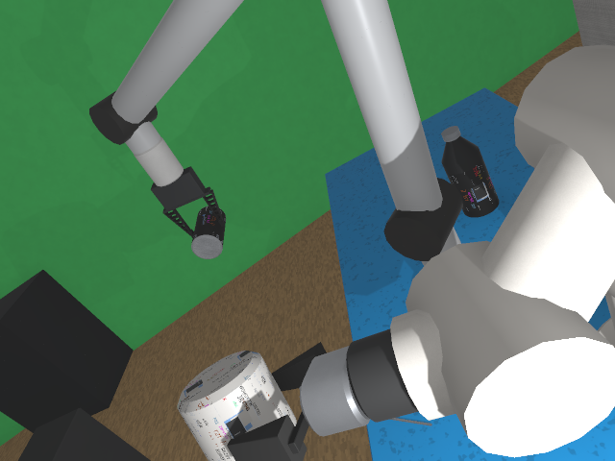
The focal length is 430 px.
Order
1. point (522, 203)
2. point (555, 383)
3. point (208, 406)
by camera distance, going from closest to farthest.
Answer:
point (555, 383) < point (522, 203) < point (208, 406)

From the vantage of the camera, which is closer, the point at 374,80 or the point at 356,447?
the point at 374,80

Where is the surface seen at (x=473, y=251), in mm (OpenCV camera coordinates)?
(131, 16, 342)

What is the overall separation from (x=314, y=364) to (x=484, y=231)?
20.09 inches

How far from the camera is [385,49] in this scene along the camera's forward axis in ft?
1.421

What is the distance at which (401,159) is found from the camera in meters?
0.504

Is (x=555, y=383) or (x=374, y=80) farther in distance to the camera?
(x=374, y=80)

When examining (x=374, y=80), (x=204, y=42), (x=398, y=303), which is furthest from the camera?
(x=398, y=303)

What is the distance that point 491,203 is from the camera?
795 mm

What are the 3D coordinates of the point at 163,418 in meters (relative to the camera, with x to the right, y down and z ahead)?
(-0.749, 0.980, 2.254)

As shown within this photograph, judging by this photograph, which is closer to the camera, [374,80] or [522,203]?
[522,203]

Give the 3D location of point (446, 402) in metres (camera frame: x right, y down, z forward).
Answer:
(0.099, 0.123, 0.309)

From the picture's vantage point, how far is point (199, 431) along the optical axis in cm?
37.4

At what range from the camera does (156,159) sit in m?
0.828

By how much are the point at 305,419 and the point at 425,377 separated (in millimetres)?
107

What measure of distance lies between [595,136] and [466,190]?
514 mm

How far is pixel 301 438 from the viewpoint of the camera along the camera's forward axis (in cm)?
33.4

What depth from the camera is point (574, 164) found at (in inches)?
11.54

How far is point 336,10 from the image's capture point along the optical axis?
0.415 m

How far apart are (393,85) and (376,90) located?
0.018 meters

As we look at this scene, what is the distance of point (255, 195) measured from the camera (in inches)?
113.56

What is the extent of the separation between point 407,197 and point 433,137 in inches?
27.01

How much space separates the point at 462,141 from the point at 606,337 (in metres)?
0.390
